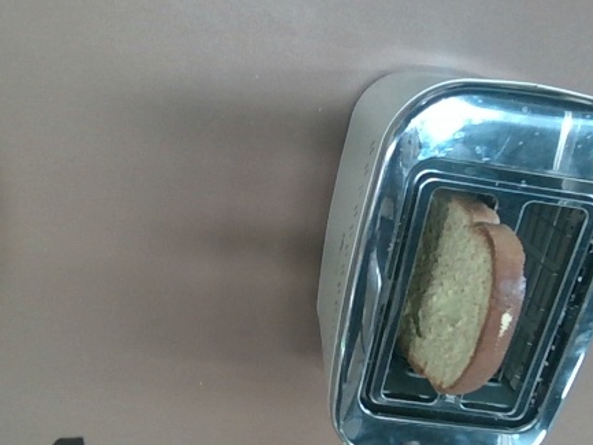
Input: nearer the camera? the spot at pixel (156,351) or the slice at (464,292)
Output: The slice at (464,292)
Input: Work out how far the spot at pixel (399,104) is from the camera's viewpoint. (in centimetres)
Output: 30.1 centimetres
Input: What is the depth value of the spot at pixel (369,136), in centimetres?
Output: 33.9 centimetres
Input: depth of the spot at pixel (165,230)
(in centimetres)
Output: 48.9 centimetres
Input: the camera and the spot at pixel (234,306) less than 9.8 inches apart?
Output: No
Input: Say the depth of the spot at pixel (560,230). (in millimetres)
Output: 315 millimetres
